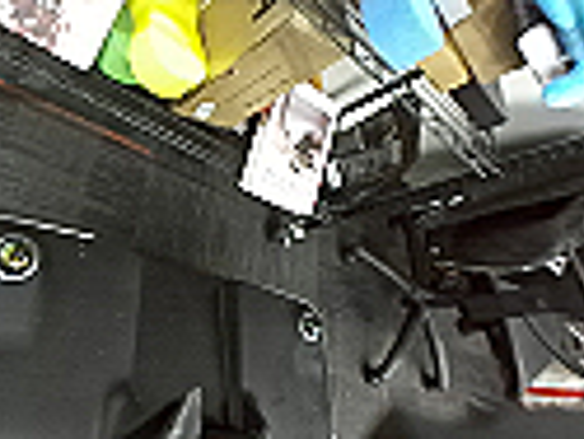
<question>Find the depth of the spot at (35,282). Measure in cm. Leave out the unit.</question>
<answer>47.1</answer>
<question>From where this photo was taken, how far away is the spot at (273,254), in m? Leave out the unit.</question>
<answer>1.192</answer>
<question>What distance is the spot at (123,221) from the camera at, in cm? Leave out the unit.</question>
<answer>86.9</answer>
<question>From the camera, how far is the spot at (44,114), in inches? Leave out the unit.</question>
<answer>31.1</answer>
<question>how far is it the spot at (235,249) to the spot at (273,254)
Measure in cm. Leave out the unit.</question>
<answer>13.8</answer>
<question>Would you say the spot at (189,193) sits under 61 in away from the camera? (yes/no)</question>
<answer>yes</answer>
